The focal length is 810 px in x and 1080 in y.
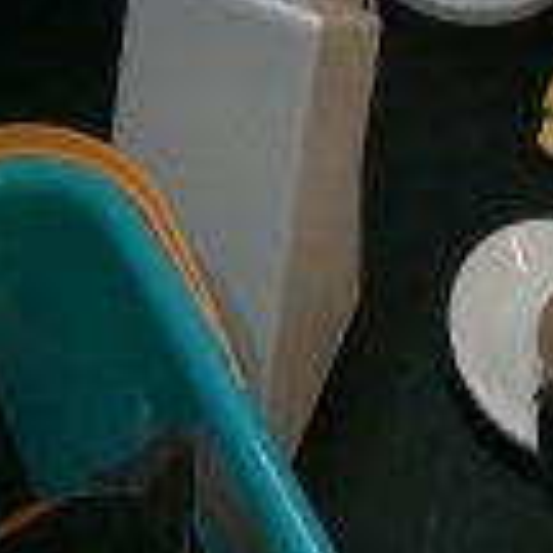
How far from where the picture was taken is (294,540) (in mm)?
166

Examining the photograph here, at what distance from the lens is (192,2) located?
275 millimetres

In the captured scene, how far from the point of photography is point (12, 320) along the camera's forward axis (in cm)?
25.4

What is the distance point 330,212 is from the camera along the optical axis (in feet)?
1.00

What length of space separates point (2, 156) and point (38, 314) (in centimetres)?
3.7

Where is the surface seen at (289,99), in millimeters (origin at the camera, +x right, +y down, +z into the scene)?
(5, -43, 264)

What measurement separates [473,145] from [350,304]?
12.6 centimetres

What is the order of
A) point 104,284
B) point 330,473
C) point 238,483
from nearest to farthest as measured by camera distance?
point 238,483 → point 104,284 → point 330,473

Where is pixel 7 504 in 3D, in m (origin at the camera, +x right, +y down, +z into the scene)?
(-0.094, 0.061, 0.290)

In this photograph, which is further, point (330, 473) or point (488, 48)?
point (488, 48)

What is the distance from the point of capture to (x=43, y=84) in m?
0.50

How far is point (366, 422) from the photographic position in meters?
0.35

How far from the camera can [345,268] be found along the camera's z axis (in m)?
0.34

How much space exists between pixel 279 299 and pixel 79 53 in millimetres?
285

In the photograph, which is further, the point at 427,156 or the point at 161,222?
the point at 427,156

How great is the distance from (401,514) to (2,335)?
0.17 metres

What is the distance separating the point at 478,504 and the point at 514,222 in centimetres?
12.8

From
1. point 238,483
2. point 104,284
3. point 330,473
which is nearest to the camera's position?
point 238,483

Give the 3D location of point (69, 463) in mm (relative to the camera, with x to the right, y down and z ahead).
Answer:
(-71, 48, 282)

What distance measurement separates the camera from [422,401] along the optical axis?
356mm

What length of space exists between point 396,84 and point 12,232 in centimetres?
28.2

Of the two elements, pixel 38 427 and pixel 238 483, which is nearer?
pixel 238 483

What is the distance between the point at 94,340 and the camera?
0.25 m
